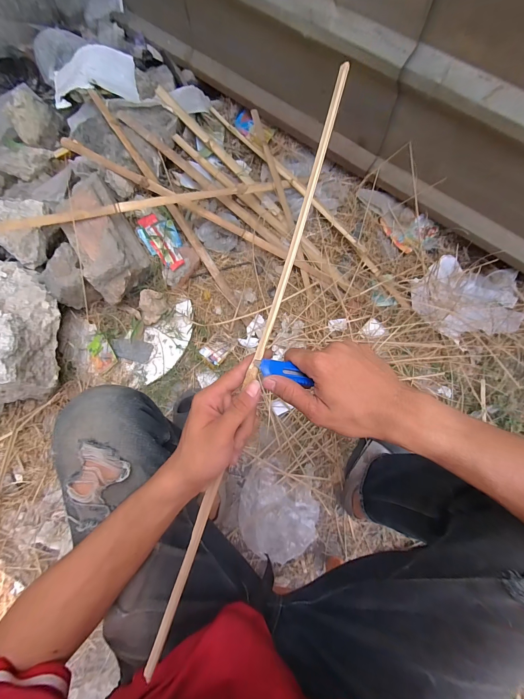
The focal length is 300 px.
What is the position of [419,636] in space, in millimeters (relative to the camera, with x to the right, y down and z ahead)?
(171, 311, 320)

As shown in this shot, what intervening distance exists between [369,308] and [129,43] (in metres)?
1.278

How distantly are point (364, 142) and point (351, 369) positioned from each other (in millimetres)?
843

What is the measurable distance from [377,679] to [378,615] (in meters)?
0.063

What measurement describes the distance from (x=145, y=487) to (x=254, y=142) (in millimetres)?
1053

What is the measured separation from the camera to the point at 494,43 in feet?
1.832

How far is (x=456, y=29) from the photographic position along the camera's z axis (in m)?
0.567

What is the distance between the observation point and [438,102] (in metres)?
0.629

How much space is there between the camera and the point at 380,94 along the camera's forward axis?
0.744m

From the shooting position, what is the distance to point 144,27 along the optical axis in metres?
1.028

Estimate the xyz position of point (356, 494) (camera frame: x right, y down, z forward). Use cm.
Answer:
(20.8, 32.0, 65.2)

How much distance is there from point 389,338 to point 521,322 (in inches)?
13.47

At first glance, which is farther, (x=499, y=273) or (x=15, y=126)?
(x=15, y=126)

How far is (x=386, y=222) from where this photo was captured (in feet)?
2.917

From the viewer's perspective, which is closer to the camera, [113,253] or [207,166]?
[113,253]

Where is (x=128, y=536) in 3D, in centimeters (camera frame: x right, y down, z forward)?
(-13.2, 18.5, 29.2)

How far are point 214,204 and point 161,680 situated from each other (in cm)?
103.6

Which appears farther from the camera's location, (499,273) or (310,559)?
(499,273)

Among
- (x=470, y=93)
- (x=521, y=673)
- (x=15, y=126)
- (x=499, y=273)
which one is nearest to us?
(x=521, y=673)

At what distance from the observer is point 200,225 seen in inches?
36.99

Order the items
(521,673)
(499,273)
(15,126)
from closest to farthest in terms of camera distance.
(521,673) → (499,273) → (15,126)

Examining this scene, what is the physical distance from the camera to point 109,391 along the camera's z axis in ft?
1.176

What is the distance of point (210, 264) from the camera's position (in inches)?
34.42
